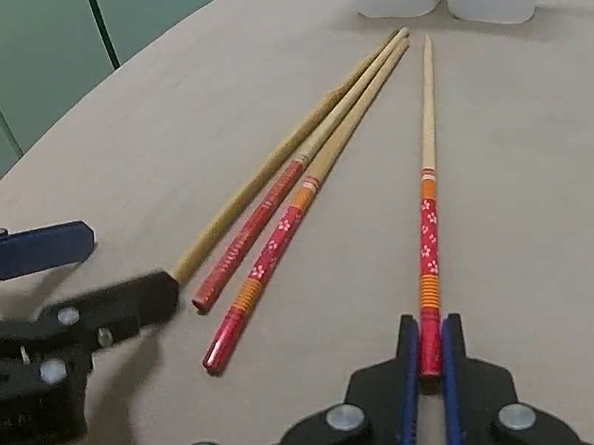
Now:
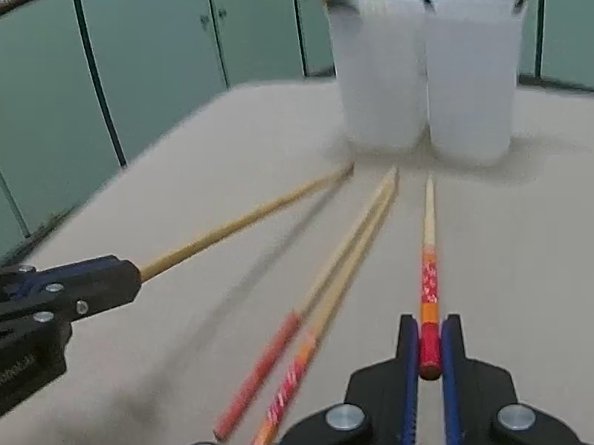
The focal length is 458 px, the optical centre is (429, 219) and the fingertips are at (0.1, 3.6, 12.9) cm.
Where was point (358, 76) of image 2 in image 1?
out of view
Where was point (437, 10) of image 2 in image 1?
out of view
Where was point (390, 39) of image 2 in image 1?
out of view
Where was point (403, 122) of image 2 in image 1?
out of view
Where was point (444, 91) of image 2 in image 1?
out of view
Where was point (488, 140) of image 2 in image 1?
[511, 7]
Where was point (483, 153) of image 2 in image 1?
[505, 20]
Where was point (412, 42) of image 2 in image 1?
out of view
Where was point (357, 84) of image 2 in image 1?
out of view
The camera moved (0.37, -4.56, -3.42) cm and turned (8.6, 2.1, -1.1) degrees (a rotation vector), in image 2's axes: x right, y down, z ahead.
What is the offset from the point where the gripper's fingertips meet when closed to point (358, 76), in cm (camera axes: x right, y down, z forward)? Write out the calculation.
Match in image 1: out of view, so can't triangulate
Depth ≈ 34.3 cm
Right of the camera ≈ -5.5 cm
Down from the camera ≈ -11.2 cm
From the fingertips = (right, down, depth) - fingertips = (-5.5, -11.2, 34.3) - (0.1, 3.6, 12.9) = (-5.6, -14.8, 21.4) cm
Would closing now pinch that exact spot? no
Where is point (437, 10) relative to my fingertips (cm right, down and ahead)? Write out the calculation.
Match in image 1: out of view, so can't triangulate
Depth ≈ 30.1 cm
Right of the camera ≈ 0.6 cm
Down from the camera ≈ -14.9 cm
From the fingertips = (right, down, depth) - fingertips = (0.6, -14.9, 30.1) - (0.1, 3.6, 12.9) = (0.5, -18.5, 17.2) cm
Would closing now pinch that exact spot? no
